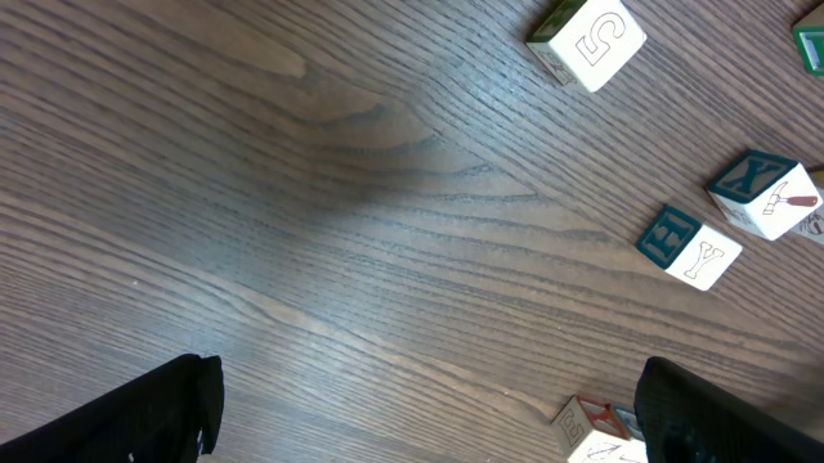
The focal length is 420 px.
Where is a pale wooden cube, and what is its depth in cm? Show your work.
Pixel: (765, 194)
Opposite edges: (739, 159), (791, 226)
Size in the image = sqrt((791 - 739)**2 + (226 - 159)**2) = 85 px
True size ~ 4.2 cm
Depth = focal length * true size / size in the image = 420 * 4.2 / 85 = 20.8 cm
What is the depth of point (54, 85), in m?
0.179
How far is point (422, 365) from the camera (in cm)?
26.3
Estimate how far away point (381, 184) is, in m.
0.212
